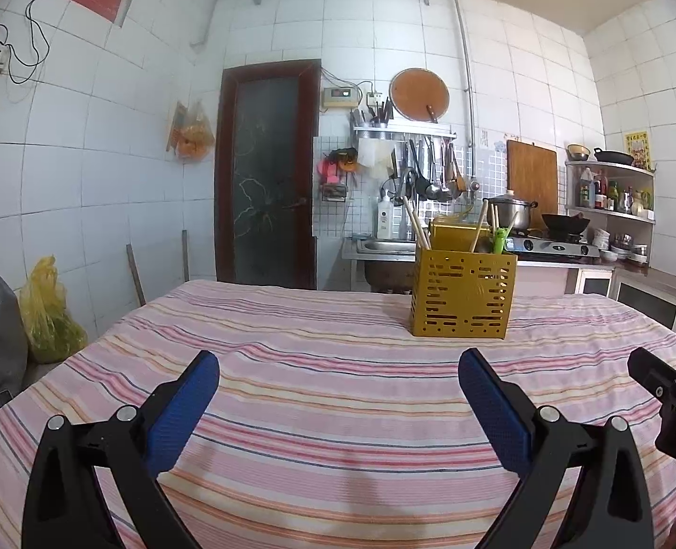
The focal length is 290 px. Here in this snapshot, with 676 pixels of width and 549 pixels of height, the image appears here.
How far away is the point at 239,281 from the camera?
182.2 cm

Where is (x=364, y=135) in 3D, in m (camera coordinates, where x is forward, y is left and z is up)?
(1.482, -0.147, 0.766)

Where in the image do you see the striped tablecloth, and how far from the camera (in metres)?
(337, 423), 0.231 metres

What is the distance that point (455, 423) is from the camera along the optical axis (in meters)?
0.223

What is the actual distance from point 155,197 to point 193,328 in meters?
1.391

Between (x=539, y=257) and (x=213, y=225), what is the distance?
184.3cm

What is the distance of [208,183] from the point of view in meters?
1.667

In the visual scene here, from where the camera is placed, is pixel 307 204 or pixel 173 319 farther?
pixel 307 204

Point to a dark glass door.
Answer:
(265, 172)

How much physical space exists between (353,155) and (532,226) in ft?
3.987

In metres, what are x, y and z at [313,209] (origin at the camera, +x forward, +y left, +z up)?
(1.671, 0.143, 0.380)

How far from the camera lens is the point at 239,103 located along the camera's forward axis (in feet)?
5.105

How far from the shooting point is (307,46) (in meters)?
1.435

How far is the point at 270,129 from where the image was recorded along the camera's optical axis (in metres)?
1.590

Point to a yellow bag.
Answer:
(47, 310)

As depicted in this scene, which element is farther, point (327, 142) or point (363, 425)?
point (327, 142)

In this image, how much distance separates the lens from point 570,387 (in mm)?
241

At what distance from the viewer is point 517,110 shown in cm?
145.1

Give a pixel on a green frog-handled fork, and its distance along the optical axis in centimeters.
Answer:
(500,242), 42.5 centimeters

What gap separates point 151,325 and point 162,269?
54.19 inches

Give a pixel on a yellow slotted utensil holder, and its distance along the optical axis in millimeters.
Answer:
(463, 296), 394 millimeters

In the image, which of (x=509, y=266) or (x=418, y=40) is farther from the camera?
(x=418, y=40)
